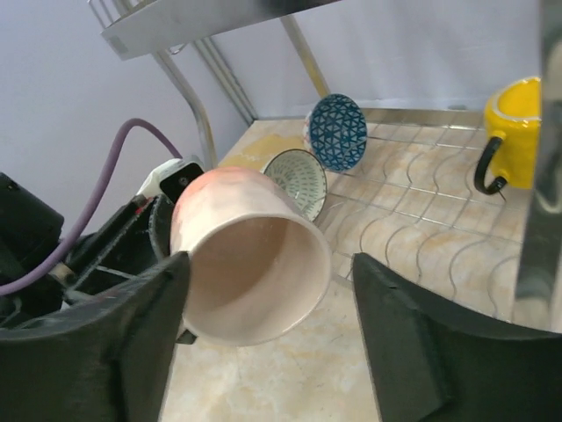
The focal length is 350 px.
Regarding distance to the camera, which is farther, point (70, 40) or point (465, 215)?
point (70, 40)

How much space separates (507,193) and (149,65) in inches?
28.71

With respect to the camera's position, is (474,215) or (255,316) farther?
(474,215)

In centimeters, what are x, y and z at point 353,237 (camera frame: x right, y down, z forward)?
(10.5, 3.5, 49.9)

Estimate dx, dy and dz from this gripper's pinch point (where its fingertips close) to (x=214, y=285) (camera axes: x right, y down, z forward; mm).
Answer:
(-39, 26, 72)

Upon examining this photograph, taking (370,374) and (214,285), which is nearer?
(214,285)

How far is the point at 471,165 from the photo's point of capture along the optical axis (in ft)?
1.576

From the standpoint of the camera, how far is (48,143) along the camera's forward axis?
64.9 cm

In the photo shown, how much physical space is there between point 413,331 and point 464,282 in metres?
0.343

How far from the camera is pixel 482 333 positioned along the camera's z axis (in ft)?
0.218

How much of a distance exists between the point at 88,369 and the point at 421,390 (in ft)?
0.247

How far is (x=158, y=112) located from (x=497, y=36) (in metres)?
0.663

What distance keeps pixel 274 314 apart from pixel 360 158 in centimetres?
39.3

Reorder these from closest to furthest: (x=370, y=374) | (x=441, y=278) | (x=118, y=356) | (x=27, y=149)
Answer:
(x=118, y=356) < (x=370, y=374) < (x=441, y=278) < (x=27, y=149)

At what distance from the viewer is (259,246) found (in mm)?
239

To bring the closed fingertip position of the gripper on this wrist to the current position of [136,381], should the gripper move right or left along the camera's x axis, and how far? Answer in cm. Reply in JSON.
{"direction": "left", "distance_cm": 3.5}

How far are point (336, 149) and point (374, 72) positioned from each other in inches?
8.56

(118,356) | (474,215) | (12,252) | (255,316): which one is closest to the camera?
(118,356)

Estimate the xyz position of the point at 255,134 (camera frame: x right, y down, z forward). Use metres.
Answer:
(-0.065, -0.201, 0.867)

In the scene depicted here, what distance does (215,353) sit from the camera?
48.0 cm

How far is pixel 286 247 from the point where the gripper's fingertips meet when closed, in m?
0.082

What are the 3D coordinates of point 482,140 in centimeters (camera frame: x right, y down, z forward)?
(29.6, -10.8, 50.0)

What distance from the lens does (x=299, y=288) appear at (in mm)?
213

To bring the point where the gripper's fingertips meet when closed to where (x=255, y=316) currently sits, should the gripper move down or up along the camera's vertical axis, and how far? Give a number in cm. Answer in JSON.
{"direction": "down", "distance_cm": 4.4}

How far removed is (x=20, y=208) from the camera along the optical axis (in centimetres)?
25.9

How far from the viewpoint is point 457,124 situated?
20.38 inches

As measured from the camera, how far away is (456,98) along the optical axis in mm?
588
